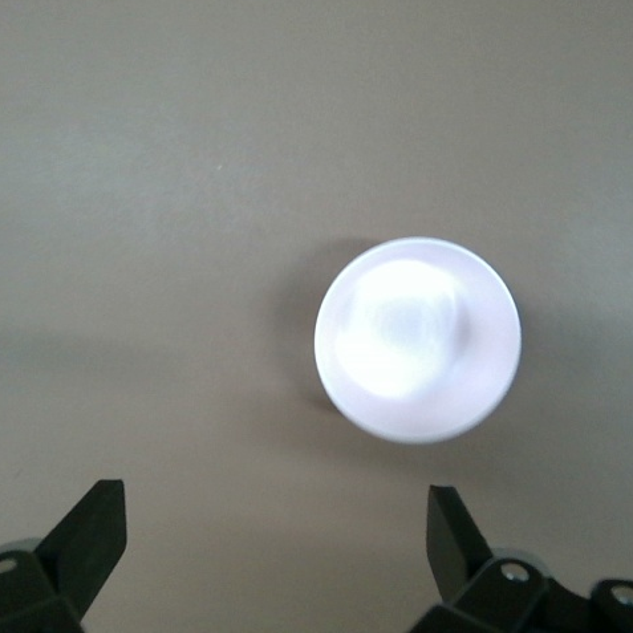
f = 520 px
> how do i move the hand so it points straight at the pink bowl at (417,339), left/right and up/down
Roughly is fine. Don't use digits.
Three inches right / one inch up
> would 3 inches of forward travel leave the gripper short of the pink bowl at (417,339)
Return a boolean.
True
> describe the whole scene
A round, white bowl-like object sits right of center on a plain greyish-beige surface, with bright glare inside it and soft shadows around it. Two black gripper fingers reach in from the bottom left and bottom right. Nothing else is on the surface.
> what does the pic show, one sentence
A wrist or gripper camera view of a white, round bowl-like object on a plain greyish-beige surface, with black gripper fingers at the bottom edge.
